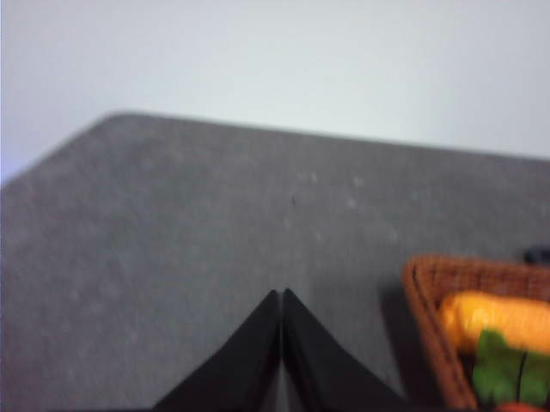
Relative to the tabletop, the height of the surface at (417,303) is 6.6 cm.
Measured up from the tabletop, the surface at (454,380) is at 6.8 cm.
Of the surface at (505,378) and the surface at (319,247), the surface at (505,378) is higher.
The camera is 24.8 cm above the tabletop.
